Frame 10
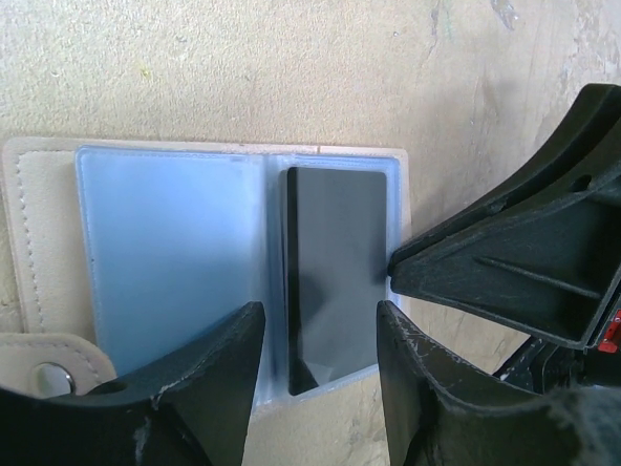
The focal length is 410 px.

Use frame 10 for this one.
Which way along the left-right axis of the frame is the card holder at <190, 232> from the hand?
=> left
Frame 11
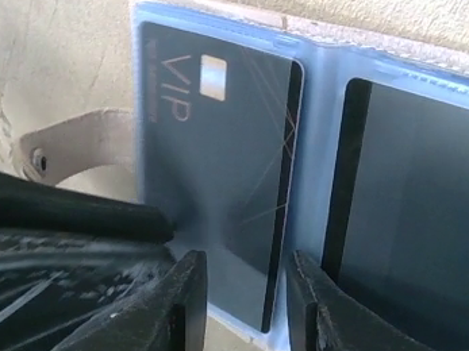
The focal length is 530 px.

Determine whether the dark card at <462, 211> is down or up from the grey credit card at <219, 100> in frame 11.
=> down
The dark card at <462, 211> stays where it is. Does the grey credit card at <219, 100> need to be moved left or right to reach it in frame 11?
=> right
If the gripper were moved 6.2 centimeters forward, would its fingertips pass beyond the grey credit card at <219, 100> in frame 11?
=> yep
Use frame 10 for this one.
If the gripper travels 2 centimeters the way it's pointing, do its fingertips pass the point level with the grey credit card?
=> nope
